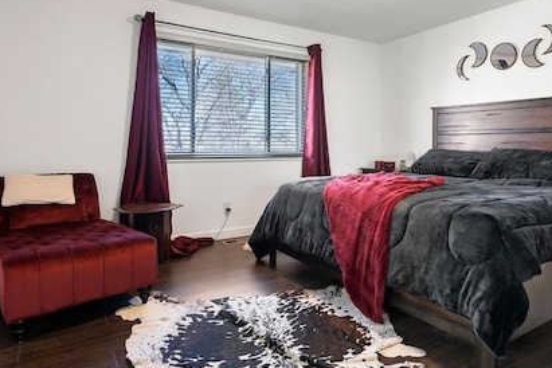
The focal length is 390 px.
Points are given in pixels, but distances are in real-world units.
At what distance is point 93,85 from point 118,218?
1217 millimetres

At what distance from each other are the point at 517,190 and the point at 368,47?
3.30m

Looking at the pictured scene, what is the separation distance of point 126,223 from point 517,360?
3.15m

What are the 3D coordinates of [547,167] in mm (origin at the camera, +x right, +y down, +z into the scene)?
(2172, -132, 2918)

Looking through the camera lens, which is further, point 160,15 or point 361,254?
point 160,15

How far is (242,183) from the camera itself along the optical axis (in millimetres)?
4433

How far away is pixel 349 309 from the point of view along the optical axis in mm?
2417

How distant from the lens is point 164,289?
9.56 ft

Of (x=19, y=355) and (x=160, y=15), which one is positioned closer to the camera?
(x=19, y=355)

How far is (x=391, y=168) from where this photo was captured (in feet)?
15.7

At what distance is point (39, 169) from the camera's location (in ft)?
11.5

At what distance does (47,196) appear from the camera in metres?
3.10

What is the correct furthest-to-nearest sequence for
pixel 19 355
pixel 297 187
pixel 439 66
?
pixel 439 66
pixel 297 187
pixel 19 355

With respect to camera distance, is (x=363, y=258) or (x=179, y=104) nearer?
(x=363, y=258)

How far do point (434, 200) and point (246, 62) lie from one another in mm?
2970

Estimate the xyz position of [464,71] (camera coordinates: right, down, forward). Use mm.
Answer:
(2147, -1277, 4172)

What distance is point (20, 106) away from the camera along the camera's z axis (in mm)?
3419

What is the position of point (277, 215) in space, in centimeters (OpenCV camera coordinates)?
(3, 24, 323)

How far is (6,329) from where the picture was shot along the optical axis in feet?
7.86

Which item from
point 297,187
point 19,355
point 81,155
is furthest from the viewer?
point 81,155

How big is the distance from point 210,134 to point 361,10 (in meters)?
2.08

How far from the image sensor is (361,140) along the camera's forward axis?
5.20 m

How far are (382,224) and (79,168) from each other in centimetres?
277
